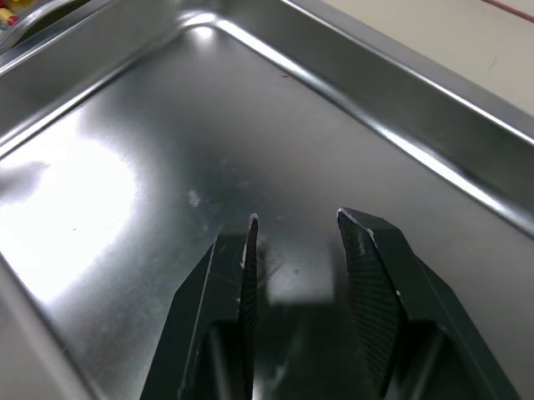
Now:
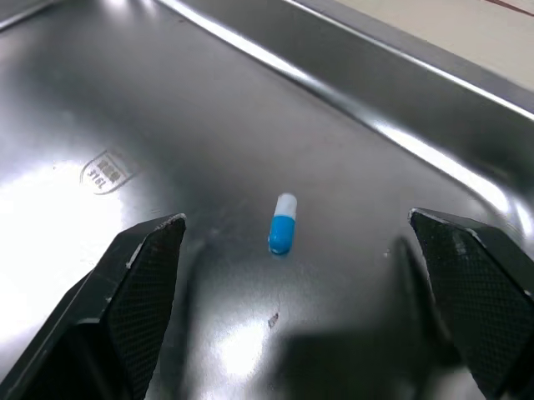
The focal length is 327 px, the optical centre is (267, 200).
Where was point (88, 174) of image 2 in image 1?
hidden
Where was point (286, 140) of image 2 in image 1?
[413, 229]
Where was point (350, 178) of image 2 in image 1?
[485, 276]
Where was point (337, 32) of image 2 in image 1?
[465, 113]
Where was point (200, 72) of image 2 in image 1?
[306, 141]
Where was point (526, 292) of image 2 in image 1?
on the gripper
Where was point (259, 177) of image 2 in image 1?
hidden
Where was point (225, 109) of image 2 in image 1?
[343, 189]
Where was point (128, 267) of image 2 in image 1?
on the gripper
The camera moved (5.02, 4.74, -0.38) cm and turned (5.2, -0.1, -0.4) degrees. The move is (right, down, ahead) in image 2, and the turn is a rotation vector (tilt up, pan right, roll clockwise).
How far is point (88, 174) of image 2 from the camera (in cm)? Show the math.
Same point in image 1: hidden, so can't triangulate
Depth by eye ≈ 12.6 cm
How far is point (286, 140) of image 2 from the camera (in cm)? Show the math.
Same point in image 1: (413, 229)
Lens distortion: small
Without the rotation = (413, 229) rotated by (-5.2, 0.1, 0.4) degrees = (415, 260)
Disparity in x = 415 − 286 = 129 px
Pixels from centre = 415 − 267 = 148 px
Depth = (focal length × move right − pixels from centre × move ahead) / disparity = (327 × 5.02 − 148 × (-0.38)) / 129 = (1641.54 − (-56.24)) / 129 = 1697.78 / 129 = 13.2 cm
